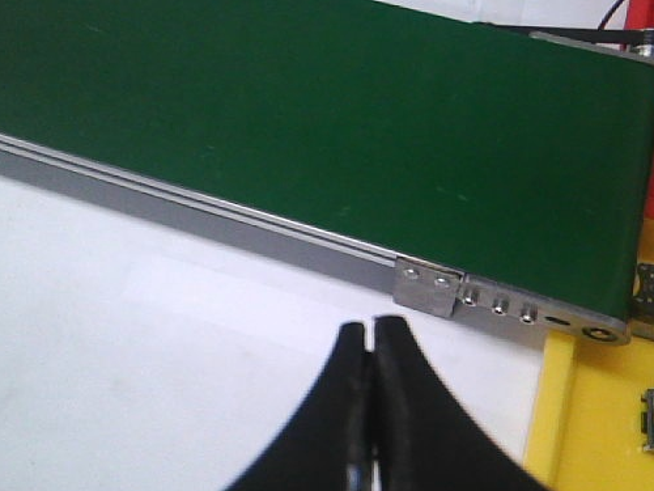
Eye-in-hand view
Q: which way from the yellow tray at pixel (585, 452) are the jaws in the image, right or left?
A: left
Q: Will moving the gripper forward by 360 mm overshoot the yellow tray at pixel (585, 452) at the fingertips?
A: yes
